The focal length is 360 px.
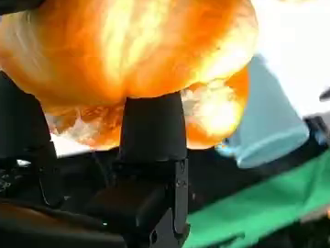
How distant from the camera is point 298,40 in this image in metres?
0.399

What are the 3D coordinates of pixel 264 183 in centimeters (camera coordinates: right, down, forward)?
(25.5, 15.4, 94.6)

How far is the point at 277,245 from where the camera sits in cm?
203.3

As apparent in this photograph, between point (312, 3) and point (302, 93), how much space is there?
21.6 cm

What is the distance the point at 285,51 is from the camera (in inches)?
16.10

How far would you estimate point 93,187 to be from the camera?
0.723 m

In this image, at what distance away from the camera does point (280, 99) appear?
369 millimetres

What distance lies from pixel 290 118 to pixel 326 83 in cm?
22.4

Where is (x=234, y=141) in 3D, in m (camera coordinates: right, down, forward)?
(0.068, 0.018, 0.363)

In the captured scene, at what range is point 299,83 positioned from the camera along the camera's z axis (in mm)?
506

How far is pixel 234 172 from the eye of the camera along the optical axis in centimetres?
91.6

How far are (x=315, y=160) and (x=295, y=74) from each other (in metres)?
0.648

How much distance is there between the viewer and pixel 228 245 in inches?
42.93
